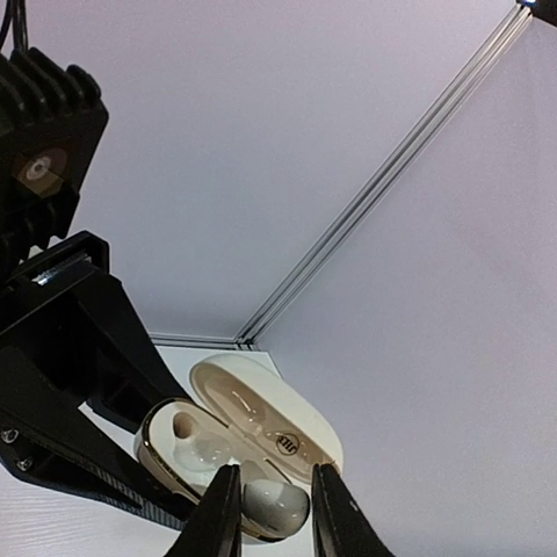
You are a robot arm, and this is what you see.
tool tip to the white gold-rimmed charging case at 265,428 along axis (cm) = 1.6
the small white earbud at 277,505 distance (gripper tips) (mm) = 7
